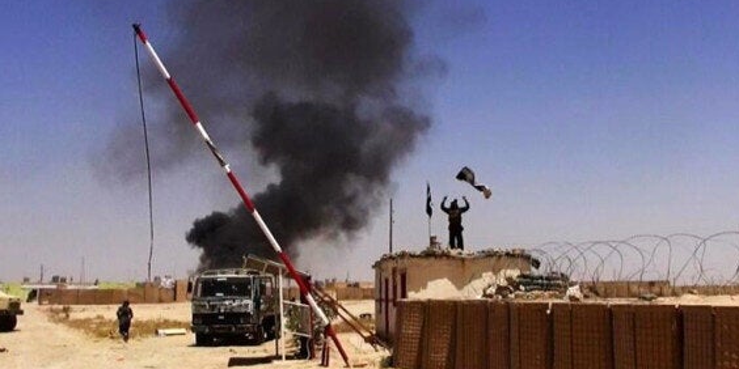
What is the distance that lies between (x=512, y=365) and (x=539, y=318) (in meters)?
0.91

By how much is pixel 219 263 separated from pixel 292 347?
30.9m

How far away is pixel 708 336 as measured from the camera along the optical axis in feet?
29.2

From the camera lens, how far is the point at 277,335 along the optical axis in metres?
20.6

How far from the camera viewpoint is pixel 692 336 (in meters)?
9.06

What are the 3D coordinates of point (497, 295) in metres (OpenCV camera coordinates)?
(3.06, 2.65, 19.06)

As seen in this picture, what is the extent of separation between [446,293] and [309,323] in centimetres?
375

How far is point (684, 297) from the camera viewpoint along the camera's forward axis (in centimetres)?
1432

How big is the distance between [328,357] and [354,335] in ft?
37.3

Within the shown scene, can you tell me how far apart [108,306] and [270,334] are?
1620 inches

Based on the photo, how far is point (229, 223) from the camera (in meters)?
55.9

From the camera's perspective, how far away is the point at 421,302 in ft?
48.3

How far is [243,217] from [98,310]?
14120 millimetres

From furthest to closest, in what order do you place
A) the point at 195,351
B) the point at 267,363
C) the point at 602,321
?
the point at 195,351 → the point at 267,363 → the point at 602,321

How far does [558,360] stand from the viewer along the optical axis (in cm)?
1097

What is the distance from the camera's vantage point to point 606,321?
405 inches

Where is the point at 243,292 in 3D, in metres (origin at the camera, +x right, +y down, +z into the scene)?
(-4.26, 3.65, 26.74)

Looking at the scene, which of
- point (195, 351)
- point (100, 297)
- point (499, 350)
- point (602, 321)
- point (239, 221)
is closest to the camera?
point (602, 321)

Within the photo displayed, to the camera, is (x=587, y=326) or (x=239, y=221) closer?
(x=587, y=326)

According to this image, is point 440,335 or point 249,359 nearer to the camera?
point 440,335

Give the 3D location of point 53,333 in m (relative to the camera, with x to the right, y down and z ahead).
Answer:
(-13.70, 6.44, 34.25)

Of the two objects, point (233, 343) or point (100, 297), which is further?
point (100, 297)

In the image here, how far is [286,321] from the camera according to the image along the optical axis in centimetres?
2738
